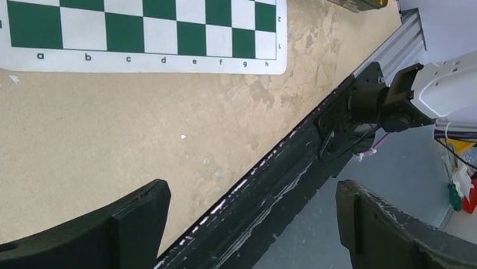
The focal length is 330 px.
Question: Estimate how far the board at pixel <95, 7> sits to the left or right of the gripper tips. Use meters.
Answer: 0.162 m to the left.

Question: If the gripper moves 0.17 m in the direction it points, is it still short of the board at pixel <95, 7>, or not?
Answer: Yes.

